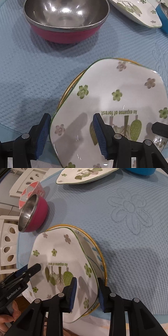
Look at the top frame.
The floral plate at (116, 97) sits 0.129 m from the camera.
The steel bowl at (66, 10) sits 0.142 m from the camera.
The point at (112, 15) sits 0.179 m from the camera.
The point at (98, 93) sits 0.124 m from the camera.
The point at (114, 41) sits 0.166 m from the camera.
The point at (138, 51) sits 0.176 m from the camera.
